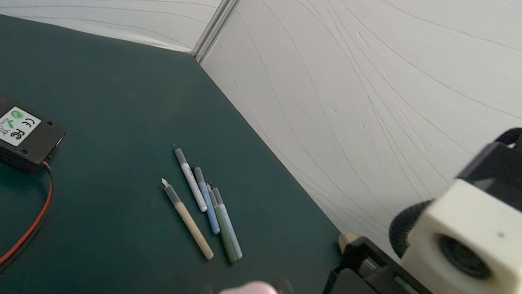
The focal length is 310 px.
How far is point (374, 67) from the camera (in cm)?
66.1
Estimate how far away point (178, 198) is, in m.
0.432
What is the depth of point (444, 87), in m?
0.594
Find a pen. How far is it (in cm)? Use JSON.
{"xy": [170, 190], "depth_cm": 43.5}
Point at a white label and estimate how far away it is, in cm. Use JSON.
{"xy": [13, 127], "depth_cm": 33.4}
